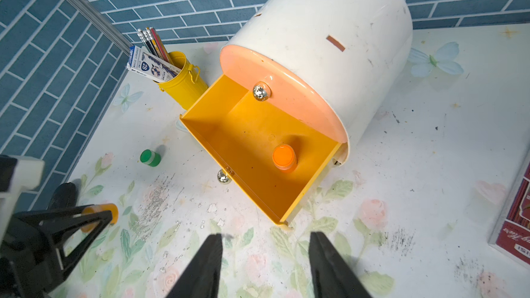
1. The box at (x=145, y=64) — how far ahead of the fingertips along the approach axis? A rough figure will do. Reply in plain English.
For the fingertips to be even with the box at (x=145, y=64), the arm must advance 15 in.
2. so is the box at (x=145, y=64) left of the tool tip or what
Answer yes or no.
yes
